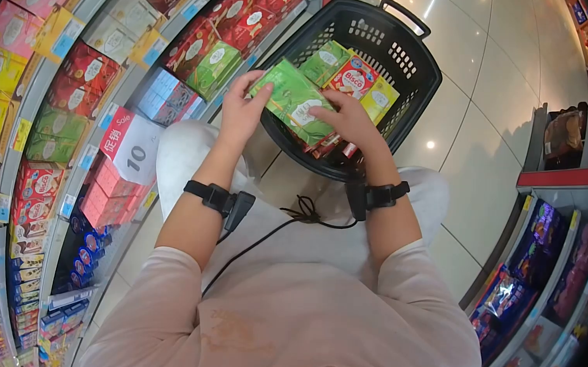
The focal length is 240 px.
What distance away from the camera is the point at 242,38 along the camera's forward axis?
739mm

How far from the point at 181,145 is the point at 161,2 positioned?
413 mm

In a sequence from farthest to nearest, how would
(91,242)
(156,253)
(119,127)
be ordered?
(91,242) > (119,127) > (156,253)

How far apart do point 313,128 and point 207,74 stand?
1.749ft

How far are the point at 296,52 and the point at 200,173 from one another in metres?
0.418

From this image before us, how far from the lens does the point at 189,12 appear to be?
489 mm

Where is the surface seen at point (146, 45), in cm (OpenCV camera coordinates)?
(-36.9, -35.9, 45.3)

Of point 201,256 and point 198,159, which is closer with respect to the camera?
point 201,256

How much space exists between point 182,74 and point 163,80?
120 mm

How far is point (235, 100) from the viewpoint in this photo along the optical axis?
35.1cm

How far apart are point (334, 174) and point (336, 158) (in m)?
0.351

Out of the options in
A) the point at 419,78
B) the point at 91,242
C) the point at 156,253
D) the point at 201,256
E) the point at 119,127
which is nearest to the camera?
the point at 156,253

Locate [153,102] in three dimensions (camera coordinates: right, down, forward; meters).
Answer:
(-0.418, -0.244, 0.601)

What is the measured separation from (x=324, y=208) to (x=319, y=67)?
460 millimetres

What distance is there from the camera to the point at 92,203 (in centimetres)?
61.8

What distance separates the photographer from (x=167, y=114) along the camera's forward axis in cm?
65.9

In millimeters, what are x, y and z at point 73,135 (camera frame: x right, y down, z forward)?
(-597, -125, 436)

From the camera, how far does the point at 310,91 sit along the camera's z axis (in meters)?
0.375

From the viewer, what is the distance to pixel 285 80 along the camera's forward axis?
0.363 meters

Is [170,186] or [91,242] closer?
[170,186]

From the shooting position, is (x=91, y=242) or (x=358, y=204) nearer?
(x=358, y=204)

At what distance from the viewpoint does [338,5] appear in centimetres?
53.6

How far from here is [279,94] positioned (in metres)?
0.378
